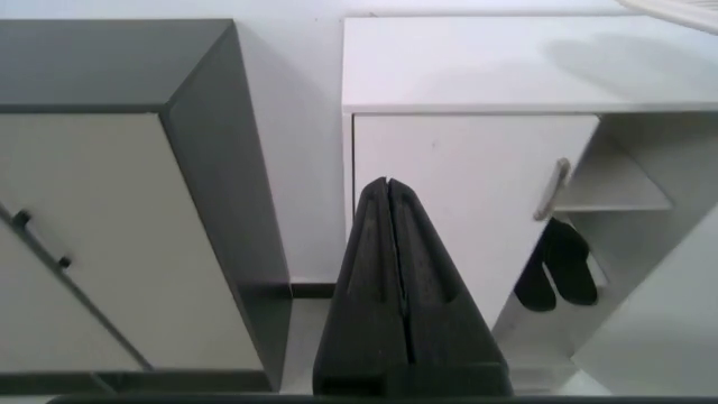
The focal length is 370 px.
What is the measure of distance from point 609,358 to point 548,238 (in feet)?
0.903

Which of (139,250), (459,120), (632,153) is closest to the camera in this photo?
(459,120)

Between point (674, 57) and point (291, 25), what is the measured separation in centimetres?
55.0

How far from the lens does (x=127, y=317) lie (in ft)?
2.183

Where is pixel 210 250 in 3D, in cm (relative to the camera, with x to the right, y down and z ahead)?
(-22.0, 6.6, 54.3)

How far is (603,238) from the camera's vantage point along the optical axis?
2.420 feet

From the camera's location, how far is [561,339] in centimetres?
86.8

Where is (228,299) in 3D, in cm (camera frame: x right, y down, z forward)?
(-22.3, 16.0, 62.9)

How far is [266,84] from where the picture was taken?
677 mm

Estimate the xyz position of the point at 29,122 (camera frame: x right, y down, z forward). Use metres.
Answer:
(-0.358, -0.092, 0.396)

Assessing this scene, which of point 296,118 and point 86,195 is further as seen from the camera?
point 296,118

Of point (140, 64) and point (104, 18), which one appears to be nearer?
point (140, 64)

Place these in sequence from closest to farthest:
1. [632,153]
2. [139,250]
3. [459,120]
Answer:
[459,120] < [139,250] < [632,153]

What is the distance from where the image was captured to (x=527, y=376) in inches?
34.99

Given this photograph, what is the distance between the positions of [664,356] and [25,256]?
42.78 inches

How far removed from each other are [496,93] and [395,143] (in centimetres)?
12.4

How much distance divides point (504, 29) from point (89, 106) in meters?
0.550

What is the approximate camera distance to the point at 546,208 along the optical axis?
480mm

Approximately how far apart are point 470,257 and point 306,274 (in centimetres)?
60.3

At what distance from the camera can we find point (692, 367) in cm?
63.3

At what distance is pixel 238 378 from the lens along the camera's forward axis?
88.3 cm

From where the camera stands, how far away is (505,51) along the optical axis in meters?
0.484

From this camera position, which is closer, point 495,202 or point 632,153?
point 495,202
